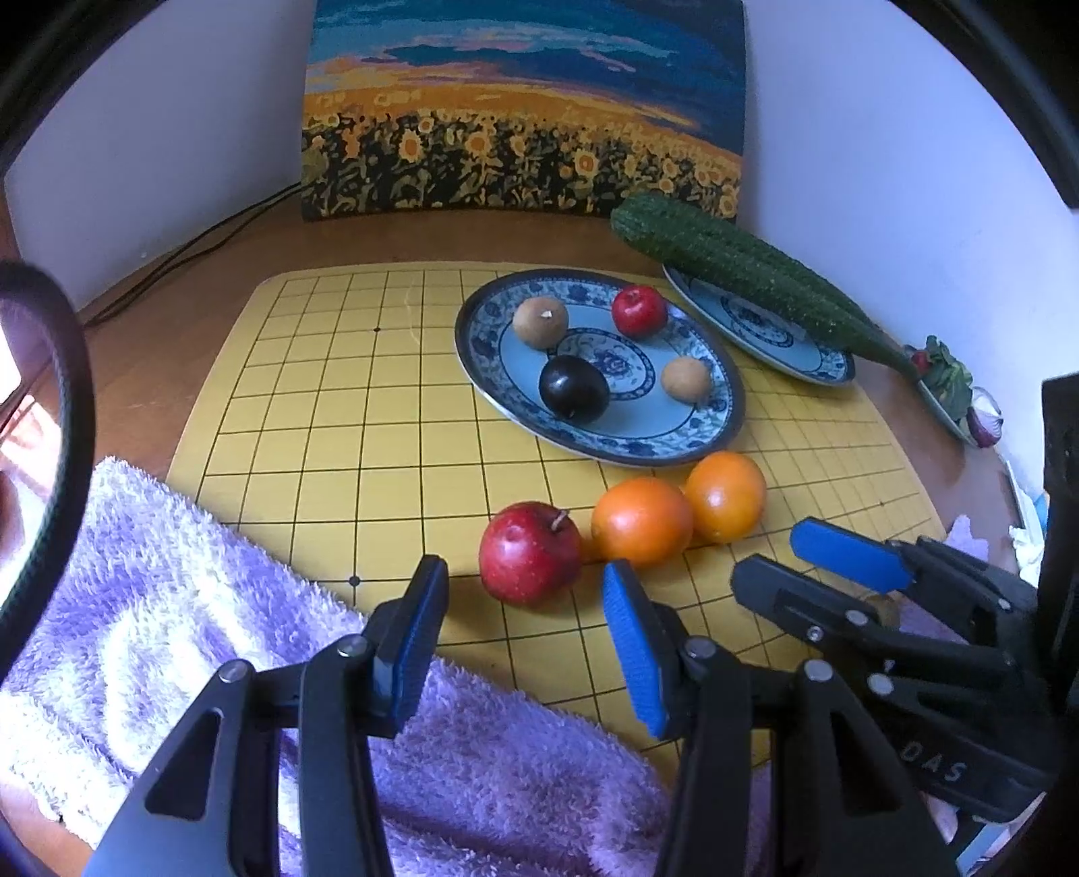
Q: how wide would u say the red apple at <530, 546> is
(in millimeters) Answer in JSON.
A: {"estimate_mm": 29}
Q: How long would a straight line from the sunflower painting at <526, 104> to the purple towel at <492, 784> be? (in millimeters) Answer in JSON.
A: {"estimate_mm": 466}
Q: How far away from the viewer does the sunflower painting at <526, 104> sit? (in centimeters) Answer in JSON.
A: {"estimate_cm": 28}
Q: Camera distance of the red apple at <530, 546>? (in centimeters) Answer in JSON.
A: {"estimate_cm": 11}
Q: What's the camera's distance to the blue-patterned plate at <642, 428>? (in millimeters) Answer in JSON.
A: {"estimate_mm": 176}
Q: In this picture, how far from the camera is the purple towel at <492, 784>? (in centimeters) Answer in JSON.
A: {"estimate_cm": 8}
